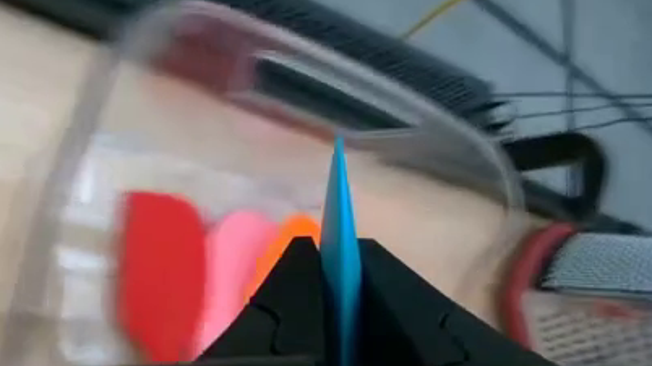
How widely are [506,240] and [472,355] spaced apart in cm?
35.2

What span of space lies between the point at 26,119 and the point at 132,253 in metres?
0.07

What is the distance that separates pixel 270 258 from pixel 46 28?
14.0 centimetres

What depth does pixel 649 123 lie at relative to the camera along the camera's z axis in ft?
9.48

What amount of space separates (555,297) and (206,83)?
0.27 meters

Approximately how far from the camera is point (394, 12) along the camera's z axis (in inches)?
67.49

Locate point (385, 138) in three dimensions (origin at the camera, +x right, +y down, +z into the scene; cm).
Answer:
(3.5, -2.7, 31.6)

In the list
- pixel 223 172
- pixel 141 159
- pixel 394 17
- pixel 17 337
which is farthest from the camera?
pixel 394 17

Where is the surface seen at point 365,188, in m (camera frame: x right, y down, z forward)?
(0.022, 0.003, 0.307)

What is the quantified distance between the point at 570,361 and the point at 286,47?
0.930 ft

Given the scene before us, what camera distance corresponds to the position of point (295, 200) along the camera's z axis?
0.27 m

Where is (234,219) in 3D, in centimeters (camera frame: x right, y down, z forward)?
(-4.3, 1.7, 24.1)

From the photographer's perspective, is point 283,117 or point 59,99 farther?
point 283,117

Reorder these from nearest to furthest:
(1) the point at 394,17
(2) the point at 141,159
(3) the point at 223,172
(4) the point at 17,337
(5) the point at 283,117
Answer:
(4) the point at 17,337, (2) the point at 141,159, (3) the point at 223,172, (5) the point at 283,117, (1) the point at 394,17

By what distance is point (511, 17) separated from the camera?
2.21 m

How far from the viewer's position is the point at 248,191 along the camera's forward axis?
250 mm

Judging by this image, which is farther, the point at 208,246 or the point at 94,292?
the point at 208,246

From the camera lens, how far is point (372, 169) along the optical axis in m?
0.31

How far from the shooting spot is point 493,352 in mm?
64

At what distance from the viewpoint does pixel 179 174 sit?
0.23 m

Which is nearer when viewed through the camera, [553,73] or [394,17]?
[394,17]

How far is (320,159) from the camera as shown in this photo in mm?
285

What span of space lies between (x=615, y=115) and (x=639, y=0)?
0.96 m
